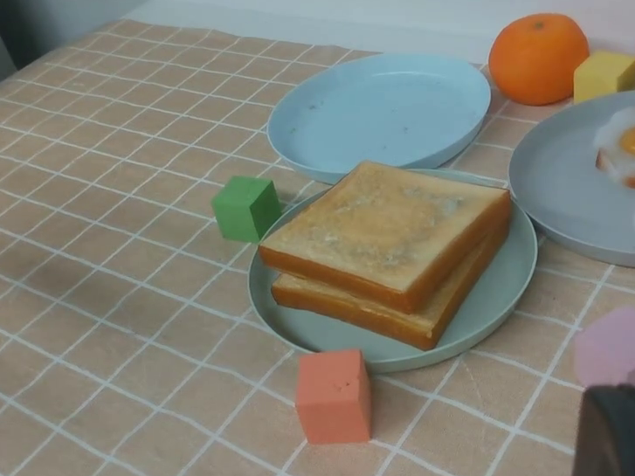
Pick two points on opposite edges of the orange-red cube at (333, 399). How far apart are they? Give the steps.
Physical size ~ 4.8 cm
Edge pixels: (331, 352), (336, 443)
Size in the image = sqrt((336 - 331)**2 + (443 - 352)**2) = 91 px
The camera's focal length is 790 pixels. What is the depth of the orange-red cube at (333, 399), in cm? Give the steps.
Depth = focal length * physical size / size in the image = 790 * 4.8 / 91 = 41.7 cm
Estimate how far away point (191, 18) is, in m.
0.94
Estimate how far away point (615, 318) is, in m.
0.41
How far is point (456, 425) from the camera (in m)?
0.42
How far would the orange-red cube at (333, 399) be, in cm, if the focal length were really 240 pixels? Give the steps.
Depth = focal length * physical size / size in the image = 240 * 4.8 / 91 = 12.7 cm
